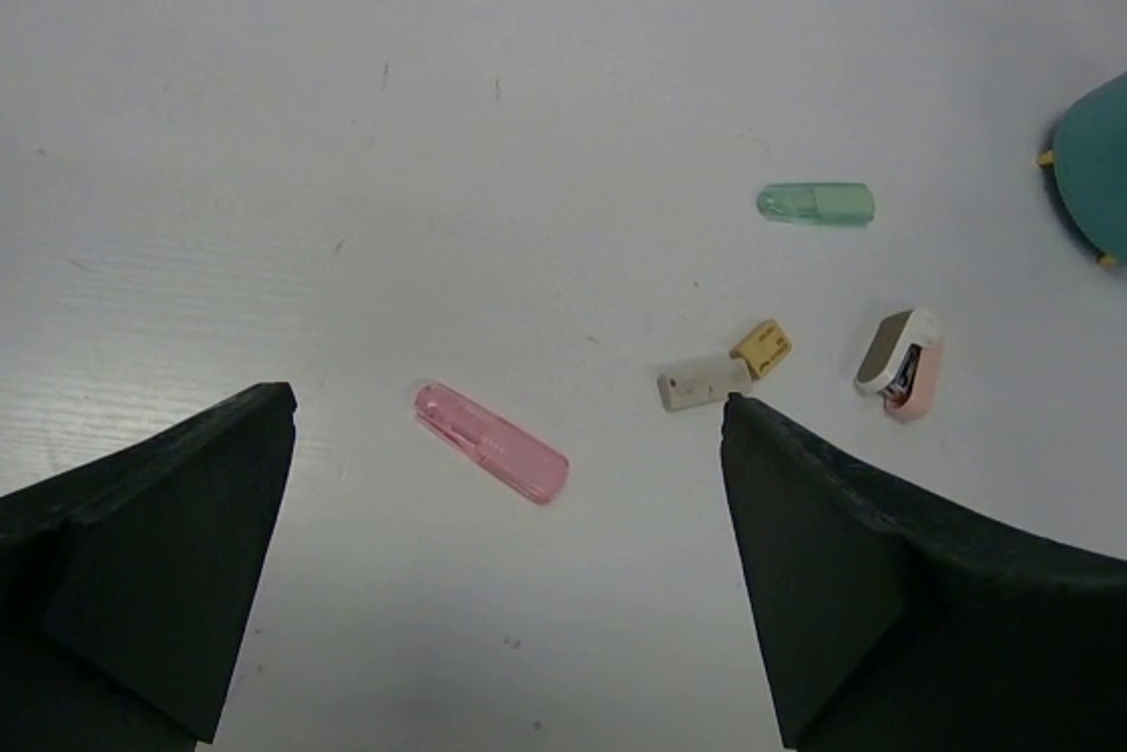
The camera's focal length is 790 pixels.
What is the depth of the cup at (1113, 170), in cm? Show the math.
Real span ≈ 13.2 cm
Edges: (1113, 79), (1113, 264)
Span in the image = 264 - 79 = 185 px
Distance from the camera = focal length * real span / span in the image = 790 * 13.2 / 185 = 56.4 cm
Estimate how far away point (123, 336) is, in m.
0.352
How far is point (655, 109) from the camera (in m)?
0.485
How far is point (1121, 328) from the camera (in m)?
0.587
